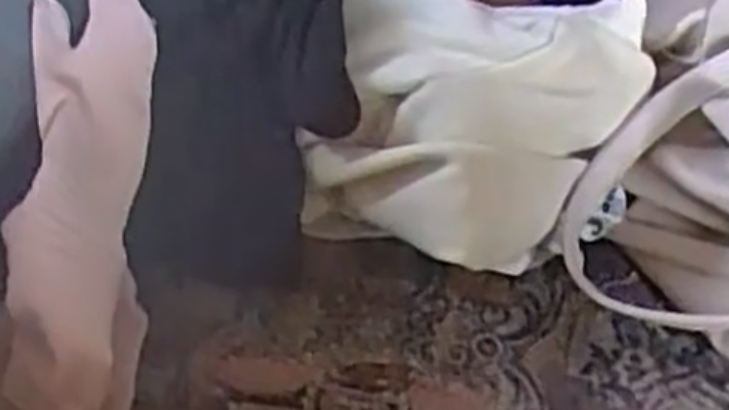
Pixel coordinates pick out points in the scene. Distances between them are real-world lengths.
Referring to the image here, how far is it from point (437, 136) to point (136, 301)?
0.187m

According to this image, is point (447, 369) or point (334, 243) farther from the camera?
point (334, 243)

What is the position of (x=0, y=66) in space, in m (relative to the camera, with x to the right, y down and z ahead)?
(-0.204, -0.078, 0.629)

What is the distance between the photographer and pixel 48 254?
57.9 centimetres

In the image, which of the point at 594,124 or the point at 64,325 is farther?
the point at 594,124

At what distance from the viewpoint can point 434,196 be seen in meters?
0.603

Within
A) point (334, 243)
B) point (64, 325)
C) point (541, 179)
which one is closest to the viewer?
point (64, 325)

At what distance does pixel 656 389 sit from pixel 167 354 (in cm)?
26.0

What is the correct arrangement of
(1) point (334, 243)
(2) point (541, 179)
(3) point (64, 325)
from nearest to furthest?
(3) point (64, 325), (2) point (541, 179), (1) point (334, 243)

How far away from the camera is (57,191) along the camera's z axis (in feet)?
1.976

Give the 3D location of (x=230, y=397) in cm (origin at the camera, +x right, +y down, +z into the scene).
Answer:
(-7.1, 10.2, 60.1)

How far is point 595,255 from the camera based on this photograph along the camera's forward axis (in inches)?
26.17

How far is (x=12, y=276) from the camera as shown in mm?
563

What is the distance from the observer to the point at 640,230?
0.661 metres

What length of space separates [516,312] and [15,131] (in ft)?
0.959

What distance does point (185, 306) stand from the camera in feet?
2.091

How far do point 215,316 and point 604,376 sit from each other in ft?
0.700

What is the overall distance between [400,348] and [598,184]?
0.144 metres

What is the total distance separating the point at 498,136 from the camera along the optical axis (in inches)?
23.58

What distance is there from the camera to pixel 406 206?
23.93 inches

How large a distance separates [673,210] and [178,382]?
0.963ft

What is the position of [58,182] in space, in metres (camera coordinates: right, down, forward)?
(-0.165, -0.012, 0.605)
